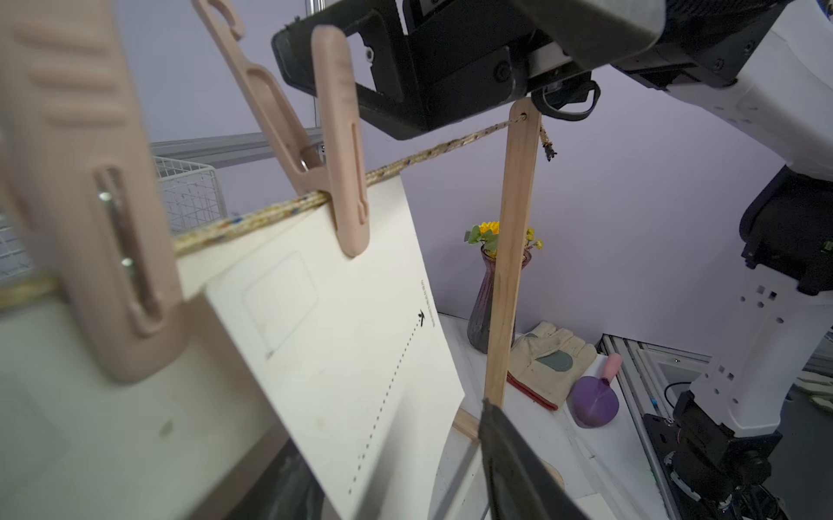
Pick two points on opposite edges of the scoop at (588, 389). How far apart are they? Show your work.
Actual size ≈ 7.3 cm
Edges: (572, 388), (613, 391)
Size in pixels = √((613 - 572)² + (391 - 388)²) = 41 px
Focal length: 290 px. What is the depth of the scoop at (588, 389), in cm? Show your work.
Depth = focal length × actual size / size in pixels = 290 × 7.3 / 41 = 51.6 cm
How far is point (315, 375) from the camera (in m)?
0.077
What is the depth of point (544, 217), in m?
0.653
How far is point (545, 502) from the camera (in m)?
0.060
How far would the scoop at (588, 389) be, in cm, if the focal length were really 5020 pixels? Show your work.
Depth = focal length × actual size / size in pixels = 5020 × 7.3 / 41 = 893.8 cm
